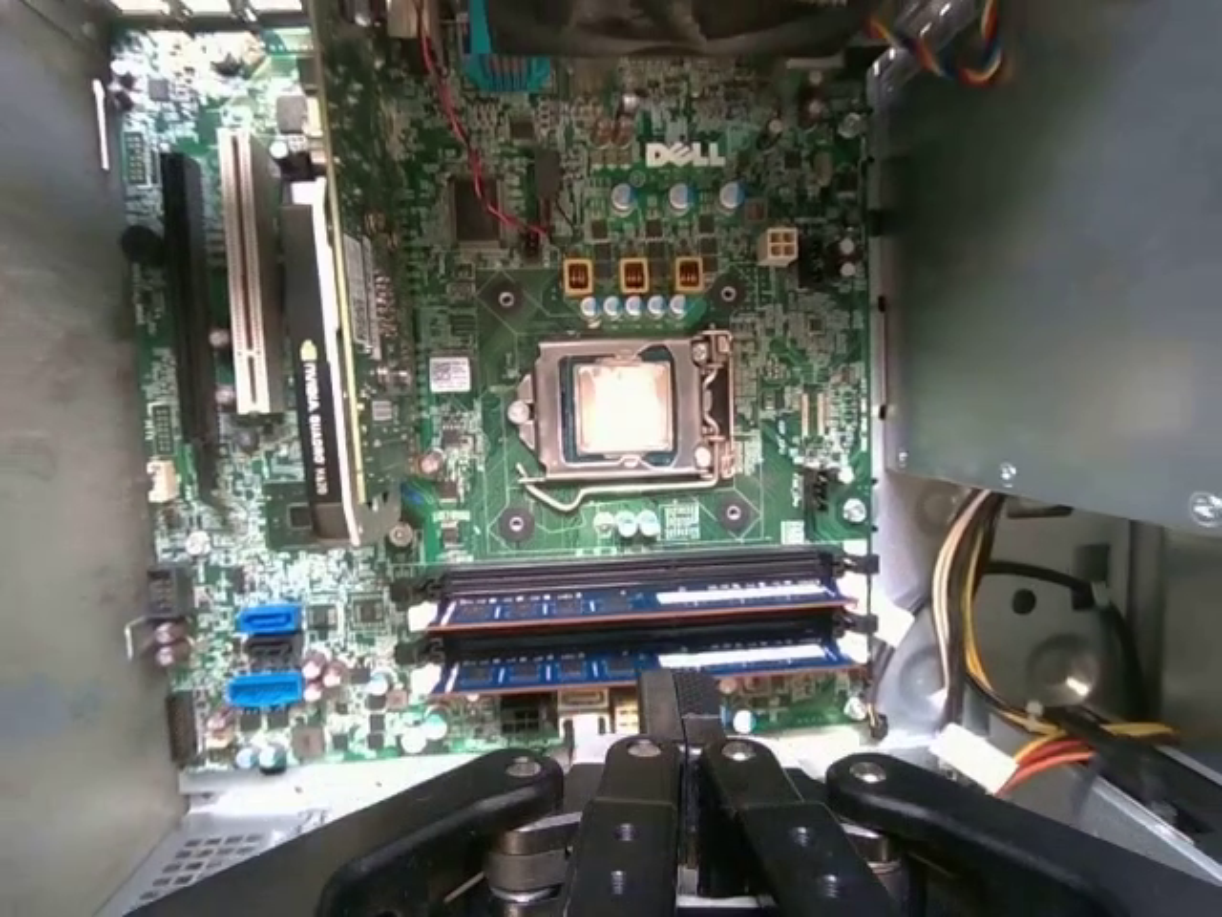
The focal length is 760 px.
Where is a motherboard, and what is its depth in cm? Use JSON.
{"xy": [503, 333], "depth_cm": 25.2}
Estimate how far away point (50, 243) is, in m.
0.207
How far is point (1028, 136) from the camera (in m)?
0.185
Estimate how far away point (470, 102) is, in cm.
24.4
